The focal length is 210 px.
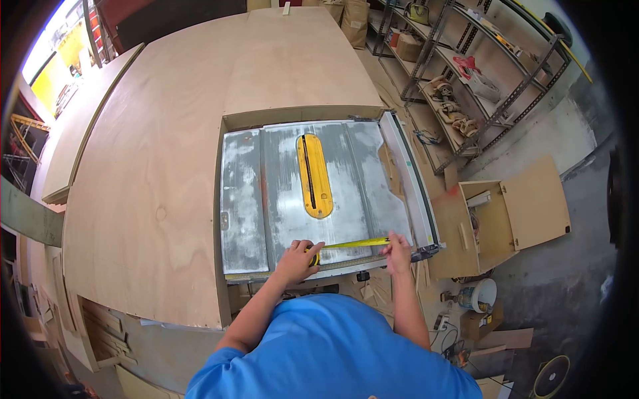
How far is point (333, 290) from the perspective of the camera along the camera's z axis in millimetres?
1334

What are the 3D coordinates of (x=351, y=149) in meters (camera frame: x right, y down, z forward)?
(0.162, -0.186, 0.785)

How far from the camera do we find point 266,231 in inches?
25.97

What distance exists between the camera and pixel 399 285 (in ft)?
1.537

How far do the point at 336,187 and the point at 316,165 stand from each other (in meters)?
0.111

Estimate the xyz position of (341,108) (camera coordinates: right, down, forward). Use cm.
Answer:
(14.5, -41.4, 89.0)

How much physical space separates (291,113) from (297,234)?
0.556 metres

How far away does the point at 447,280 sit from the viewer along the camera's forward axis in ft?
4.587

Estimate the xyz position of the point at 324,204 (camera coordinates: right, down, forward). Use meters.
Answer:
(0.047, 0.027, 0.697)

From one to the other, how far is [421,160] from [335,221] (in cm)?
162.4

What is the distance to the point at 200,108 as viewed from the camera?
0.832 meters

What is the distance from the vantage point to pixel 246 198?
687 millimetres

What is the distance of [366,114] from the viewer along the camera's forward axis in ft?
2.966

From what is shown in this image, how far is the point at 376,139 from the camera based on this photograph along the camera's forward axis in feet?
2.674

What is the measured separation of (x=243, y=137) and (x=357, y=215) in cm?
53.4

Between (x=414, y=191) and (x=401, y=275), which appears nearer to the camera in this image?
(x=401, y=275)

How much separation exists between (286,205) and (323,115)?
1.600 feet

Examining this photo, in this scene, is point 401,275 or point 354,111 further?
point 354,111

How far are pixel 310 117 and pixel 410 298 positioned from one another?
836 mm

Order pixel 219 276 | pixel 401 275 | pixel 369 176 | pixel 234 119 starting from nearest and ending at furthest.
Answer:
1. pixel 401 275
2. pixel 219 276
3. pixel 369 176
4. pixel 234 119

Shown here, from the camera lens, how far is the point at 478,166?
1466mm

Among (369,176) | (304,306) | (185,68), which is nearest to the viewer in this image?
(304,306)

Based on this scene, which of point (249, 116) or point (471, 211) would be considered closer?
point (249, 116)
